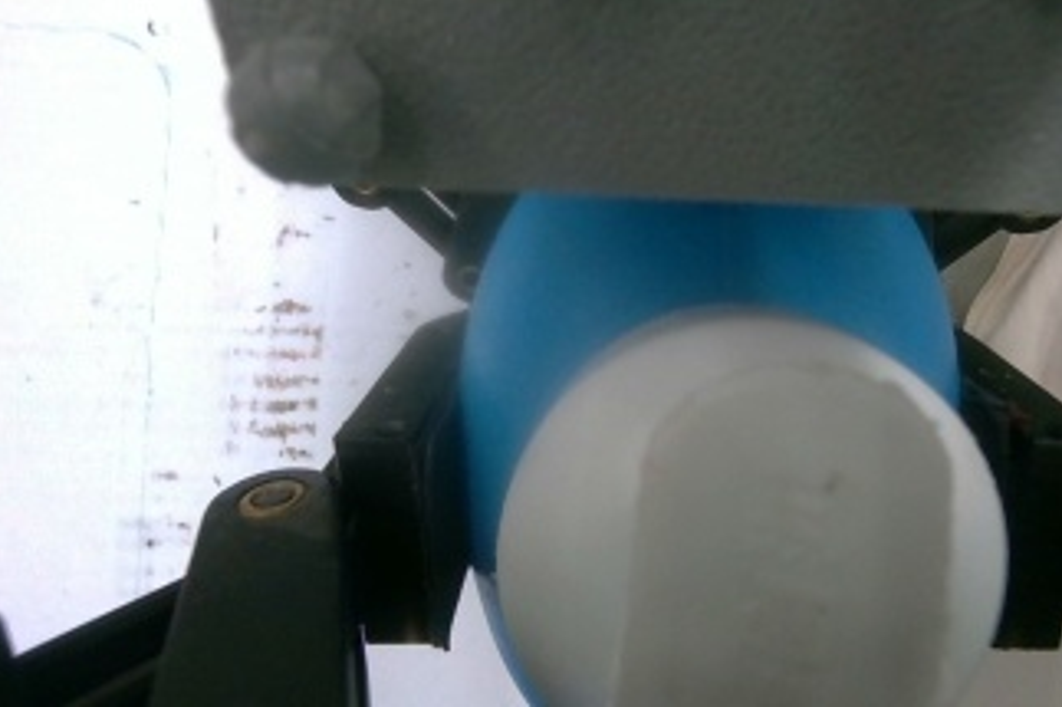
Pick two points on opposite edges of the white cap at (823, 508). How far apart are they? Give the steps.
Actual size: about 4.3 cm
Edges: (507, 508), (997, 508)
Size in the image = 997 - 507 = 490 px
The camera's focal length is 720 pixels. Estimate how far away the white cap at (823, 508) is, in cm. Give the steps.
Distance from the camera = focal length * actual size / size in the image = 720 * 4.3 / 490 = 6.3 cm
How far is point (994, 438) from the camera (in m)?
0.081
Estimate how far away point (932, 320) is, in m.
0.082
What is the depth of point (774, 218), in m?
0.075
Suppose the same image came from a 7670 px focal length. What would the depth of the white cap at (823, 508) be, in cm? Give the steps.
Distance from the camera = focal length * actual size / size in the image = 7670 * 4.3 / 490 = 67.3 cm
